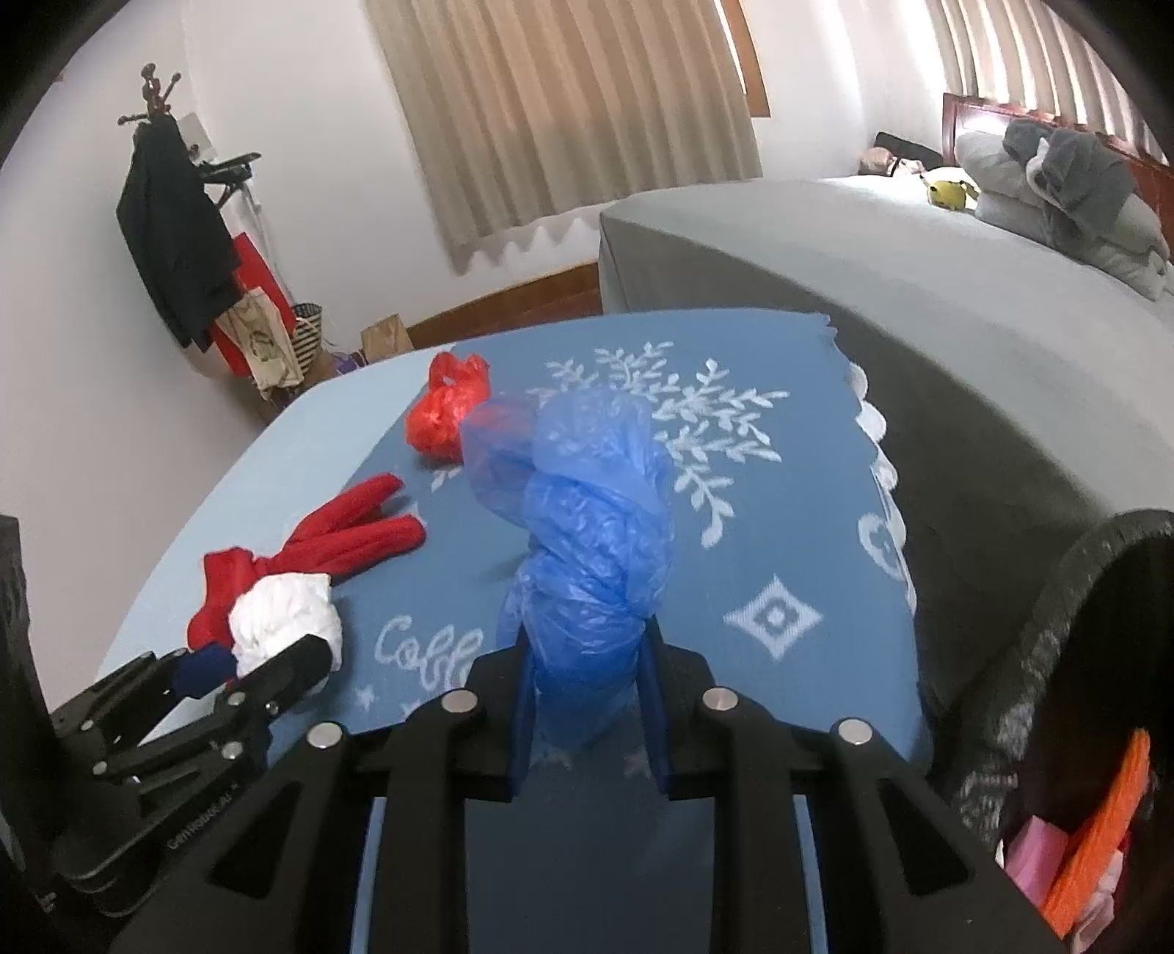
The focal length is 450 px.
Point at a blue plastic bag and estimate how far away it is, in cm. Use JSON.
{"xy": [577, 468], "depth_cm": 10.4}
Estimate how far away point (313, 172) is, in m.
1.295
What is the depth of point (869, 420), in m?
0.216
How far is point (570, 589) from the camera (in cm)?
9.5
